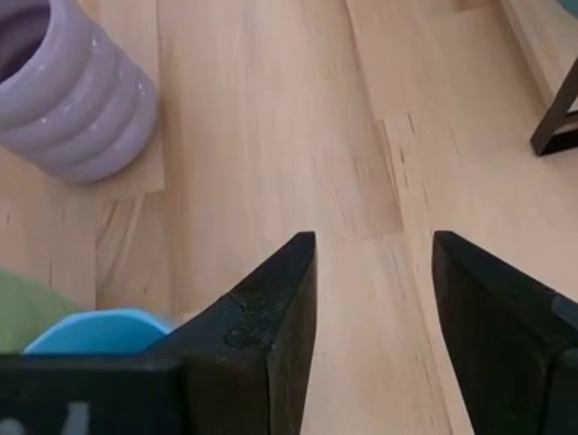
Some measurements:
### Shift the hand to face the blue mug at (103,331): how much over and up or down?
left: 10.0 centimeters, then down: 7.1 centimeters

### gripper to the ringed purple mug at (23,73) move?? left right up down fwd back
left: 15.3 centimeters, then up: 1.7 centimeters, then forward: 12.8 centimeters

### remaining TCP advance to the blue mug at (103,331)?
5.9 centimeters

